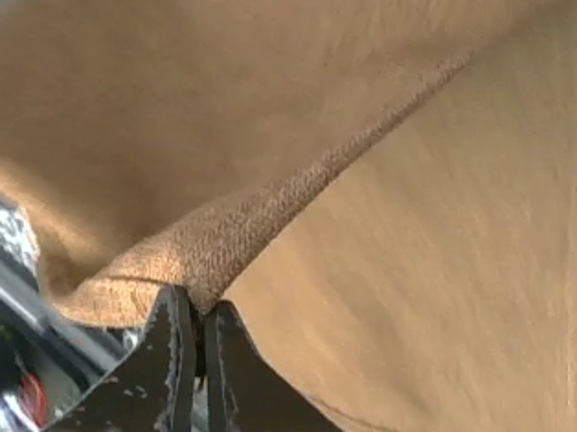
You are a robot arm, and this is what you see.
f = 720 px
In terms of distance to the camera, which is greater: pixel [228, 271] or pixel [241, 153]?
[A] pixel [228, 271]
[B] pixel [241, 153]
B
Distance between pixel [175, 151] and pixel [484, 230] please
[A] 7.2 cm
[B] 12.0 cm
B
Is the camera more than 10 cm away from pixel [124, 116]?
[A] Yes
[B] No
A
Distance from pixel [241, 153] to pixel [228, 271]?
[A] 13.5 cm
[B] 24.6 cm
A
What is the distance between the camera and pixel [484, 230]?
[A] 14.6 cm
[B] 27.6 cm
B
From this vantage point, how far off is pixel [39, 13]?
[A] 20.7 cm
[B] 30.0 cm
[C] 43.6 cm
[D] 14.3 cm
B
